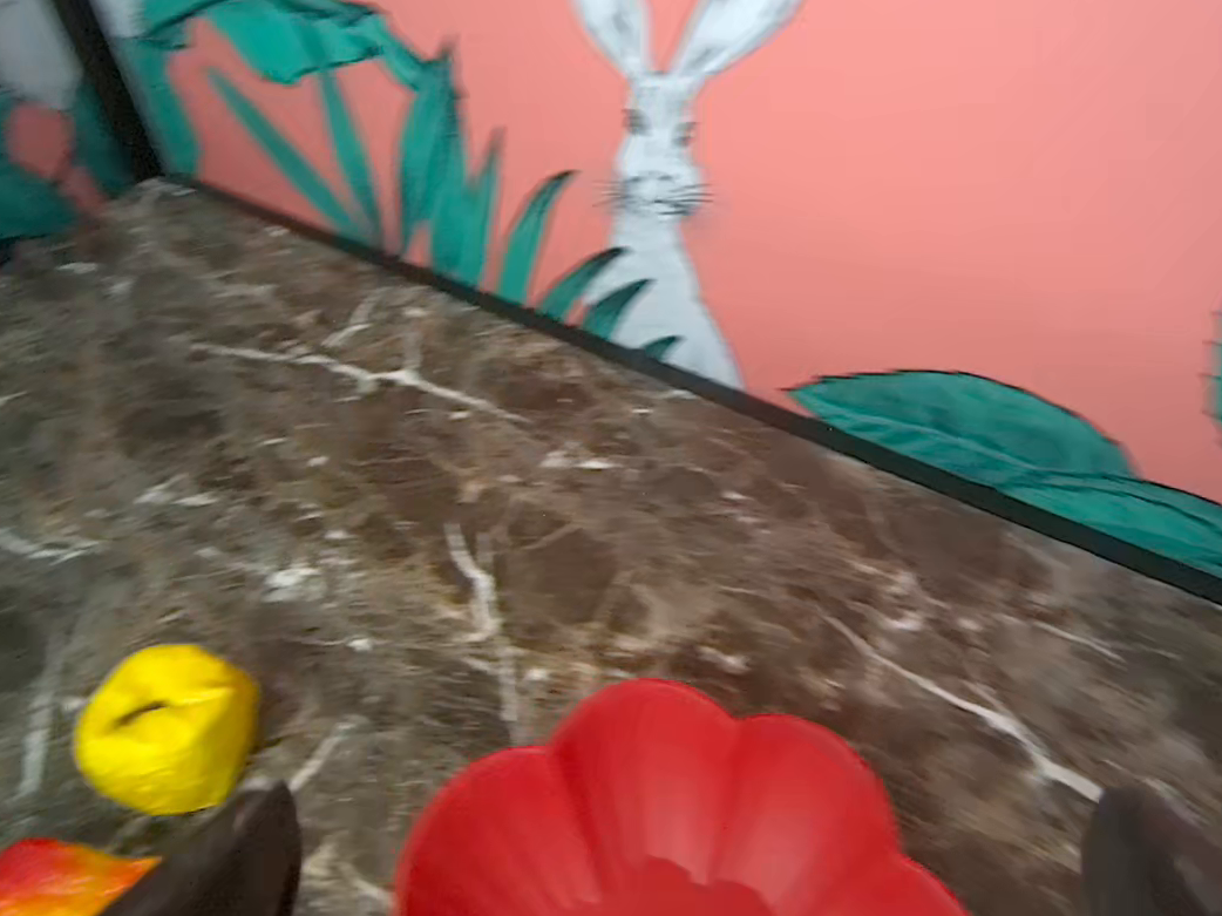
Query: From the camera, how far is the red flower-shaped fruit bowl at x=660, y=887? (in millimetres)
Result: That's 369 millimetres.
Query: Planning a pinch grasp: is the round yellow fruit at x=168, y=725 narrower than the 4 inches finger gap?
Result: Yes.
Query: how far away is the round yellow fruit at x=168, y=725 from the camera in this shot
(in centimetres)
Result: I'd say 36.1 centimetres.
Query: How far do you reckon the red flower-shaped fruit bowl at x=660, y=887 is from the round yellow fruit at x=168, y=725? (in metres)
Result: I'd say 0.235 metres.
